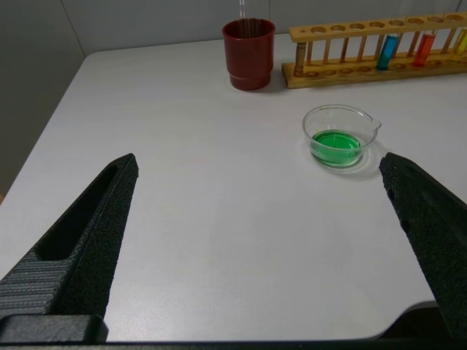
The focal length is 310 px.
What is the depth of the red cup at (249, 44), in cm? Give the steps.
True span ≈ 11.3 cm
Edge pixels: (248, 19), (252, 89)
Span in the image = √((252 - 248)² + (89 - 19)²) = 70 px
Depth = focal length · true span / span in the image = 310 · 11.3 / 70 = 50.0 cm
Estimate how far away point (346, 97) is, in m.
0.48
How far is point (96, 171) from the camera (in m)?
0.41
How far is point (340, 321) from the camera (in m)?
0.26
